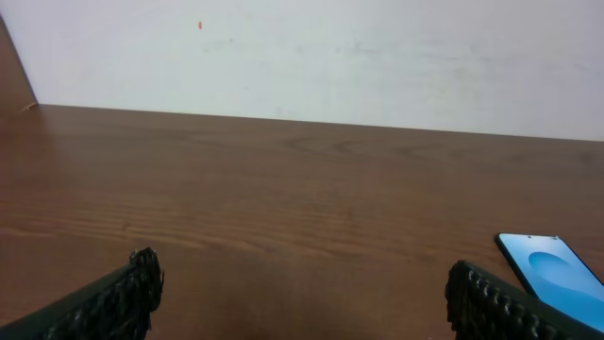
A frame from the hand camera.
Which of these is closer to the viewer: the point at x=435, y=188 or the point at x=305, y=297? The point at x=305, y=297, by the look of it.
Pick the nearer of the point at x=474, y=223 and the point at x=114, y=294. The closer one is the point at x=114, y=294.
What is the true 3D distance from the point at x=305, y=297 to the point at x=474, y=223? My estimate is 0.237 m.
camera distance: the point at x=445, y=94 less than the point at x=463, y=298? No.
distance from camera to the point at x=494, y=98? About 0.579 m.
